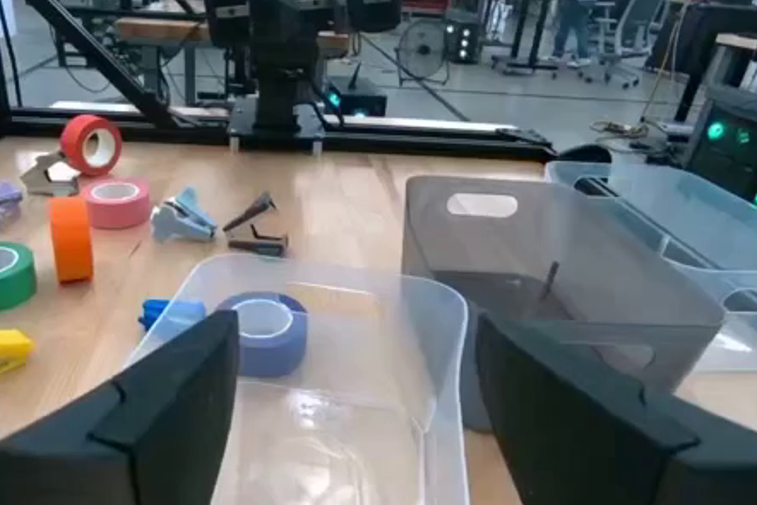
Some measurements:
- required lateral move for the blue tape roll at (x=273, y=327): Left.
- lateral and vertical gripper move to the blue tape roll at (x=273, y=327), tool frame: Left by 1.4 in and down by 4.5 in.
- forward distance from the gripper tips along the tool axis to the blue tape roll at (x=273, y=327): 8.3 in.
